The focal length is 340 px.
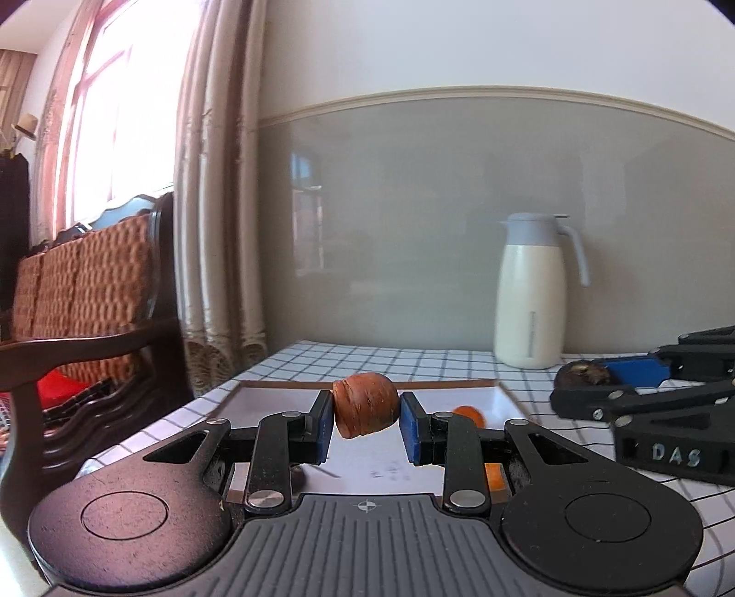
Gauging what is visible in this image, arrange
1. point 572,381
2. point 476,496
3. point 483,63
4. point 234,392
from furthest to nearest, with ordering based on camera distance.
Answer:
point 483,63
point 234,392
point 572,381
point 476,496

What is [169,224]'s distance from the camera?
2.446 ft

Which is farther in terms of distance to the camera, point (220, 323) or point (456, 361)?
point (220, 323)

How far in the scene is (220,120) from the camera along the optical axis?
0.644 m

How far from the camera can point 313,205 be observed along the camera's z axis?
75.7 centimetres

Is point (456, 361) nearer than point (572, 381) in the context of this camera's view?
No

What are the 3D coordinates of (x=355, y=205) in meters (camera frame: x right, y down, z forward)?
(-0.026, -0.247, 0.729)

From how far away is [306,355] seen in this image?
2.263 feet

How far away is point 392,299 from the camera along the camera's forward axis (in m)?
0.741

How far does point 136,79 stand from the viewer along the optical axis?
3.238 feet

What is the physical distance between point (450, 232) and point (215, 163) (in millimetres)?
538

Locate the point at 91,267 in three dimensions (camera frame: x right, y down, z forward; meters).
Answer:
(-0.902, -0.161, 0.845)

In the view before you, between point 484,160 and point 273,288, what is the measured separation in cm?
56.9

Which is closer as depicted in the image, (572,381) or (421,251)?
(572,381)

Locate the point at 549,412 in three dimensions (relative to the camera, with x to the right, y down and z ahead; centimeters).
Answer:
(24.8, 13.0, 40.9)

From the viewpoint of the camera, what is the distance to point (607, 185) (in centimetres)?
55.9

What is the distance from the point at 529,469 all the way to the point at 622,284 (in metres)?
0.735

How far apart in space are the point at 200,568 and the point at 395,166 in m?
0.750

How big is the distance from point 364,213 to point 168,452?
0.704 meters

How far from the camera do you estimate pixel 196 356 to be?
735 millimetres

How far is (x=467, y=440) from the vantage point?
0.283ft

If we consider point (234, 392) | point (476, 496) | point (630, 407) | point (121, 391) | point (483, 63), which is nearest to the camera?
point (476, 496)

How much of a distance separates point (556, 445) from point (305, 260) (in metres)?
0.752
